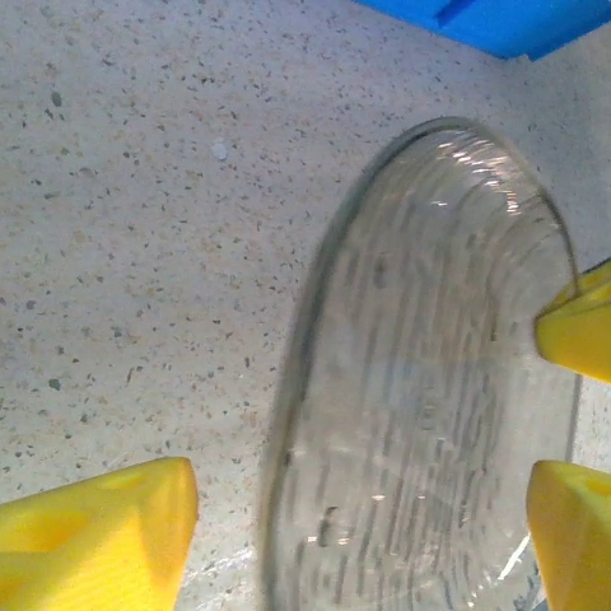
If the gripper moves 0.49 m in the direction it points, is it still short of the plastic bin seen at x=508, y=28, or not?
No
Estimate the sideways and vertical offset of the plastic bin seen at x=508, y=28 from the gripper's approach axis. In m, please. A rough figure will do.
Right 0.09 m, up 0.09 m
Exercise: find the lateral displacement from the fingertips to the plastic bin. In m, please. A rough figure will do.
Right 0.09 m
